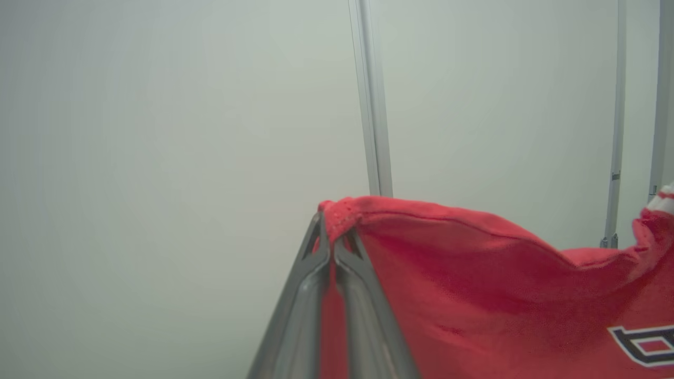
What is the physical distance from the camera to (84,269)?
0.489 m

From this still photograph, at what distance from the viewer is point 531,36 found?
0.748 metres

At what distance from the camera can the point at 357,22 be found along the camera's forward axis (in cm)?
61.2

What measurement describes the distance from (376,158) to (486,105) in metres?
0.381

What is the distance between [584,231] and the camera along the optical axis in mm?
979

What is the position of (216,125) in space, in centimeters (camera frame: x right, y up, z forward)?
(-26.2, 16.4, 54.4)

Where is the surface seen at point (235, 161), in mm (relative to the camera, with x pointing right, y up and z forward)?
(-227, 88, 565)

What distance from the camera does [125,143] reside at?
0.491m

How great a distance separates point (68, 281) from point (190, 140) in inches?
14.69

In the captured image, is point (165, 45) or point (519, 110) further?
point (519, 110)

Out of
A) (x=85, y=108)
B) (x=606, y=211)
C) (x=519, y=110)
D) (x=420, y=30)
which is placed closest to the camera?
(x=85, y=108)

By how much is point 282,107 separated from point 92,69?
36.6cm

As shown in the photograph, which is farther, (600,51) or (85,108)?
(600,51)

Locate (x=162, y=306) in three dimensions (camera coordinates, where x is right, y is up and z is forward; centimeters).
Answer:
(-38.3, -23.0, 54.7)

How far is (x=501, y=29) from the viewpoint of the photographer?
71.4 cm

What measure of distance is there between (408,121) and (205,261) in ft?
2.008

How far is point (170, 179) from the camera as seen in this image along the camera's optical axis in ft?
1.725

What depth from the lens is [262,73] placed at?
562mm

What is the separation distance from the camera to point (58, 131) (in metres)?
0.451

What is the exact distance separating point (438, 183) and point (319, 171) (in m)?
0.357

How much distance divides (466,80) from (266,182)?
0.621 metres

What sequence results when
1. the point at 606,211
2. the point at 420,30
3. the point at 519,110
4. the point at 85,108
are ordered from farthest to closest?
the point at 606,211, the point at 519,110, the point at 420,30, the point at 85,108
